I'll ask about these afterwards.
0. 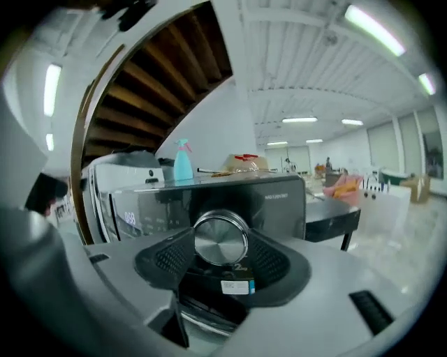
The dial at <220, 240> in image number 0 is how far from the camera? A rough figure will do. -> Approx. 9cm
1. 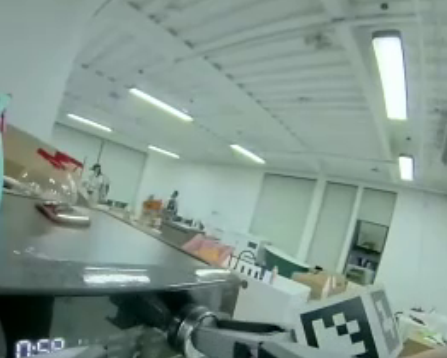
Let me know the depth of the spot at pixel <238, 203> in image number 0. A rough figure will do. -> Approx. 11cm
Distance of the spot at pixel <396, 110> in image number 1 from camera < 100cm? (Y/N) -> N
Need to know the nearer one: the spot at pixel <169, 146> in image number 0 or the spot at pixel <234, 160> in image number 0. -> The spot at pixel <234, 160> in image number 0
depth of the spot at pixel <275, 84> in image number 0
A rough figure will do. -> Approx. 170cm
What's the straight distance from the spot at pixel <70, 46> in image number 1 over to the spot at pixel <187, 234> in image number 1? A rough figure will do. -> Approx. 379cm
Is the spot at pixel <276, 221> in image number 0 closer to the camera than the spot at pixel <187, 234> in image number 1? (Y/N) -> Y
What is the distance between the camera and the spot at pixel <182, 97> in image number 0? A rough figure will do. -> Approx. 137cm
